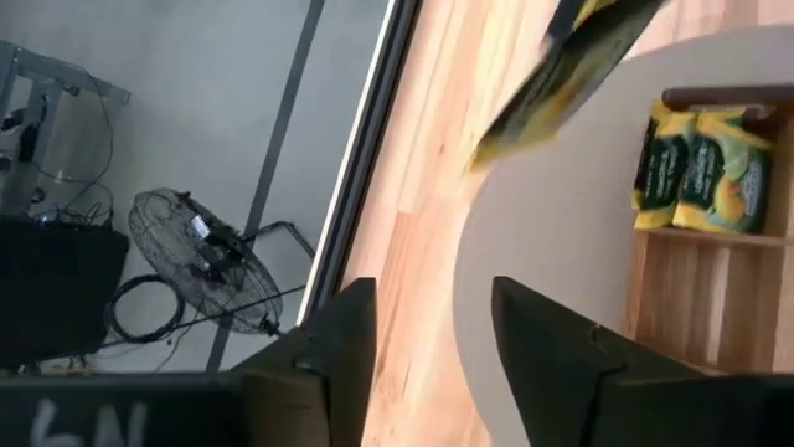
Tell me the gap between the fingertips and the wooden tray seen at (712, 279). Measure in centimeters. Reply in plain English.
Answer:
The separation between the fingertips and the wooden tray measures 24.3 cm.
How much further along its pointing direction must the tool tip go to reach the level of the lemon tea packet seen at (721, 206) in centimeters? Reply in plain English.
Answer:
Measured along the approach axis, the fingertips are short of the lemon tea packet seen at (721, 206) by 11.8 cm.
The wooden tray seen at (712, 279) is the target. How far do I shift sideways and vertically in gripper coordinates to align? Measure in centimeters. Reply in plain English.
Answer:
Aligning the claw with the wooden tray seen at (712, 279) in the gripper's own frame takes 19.2 cm right and 6.5 cm down.
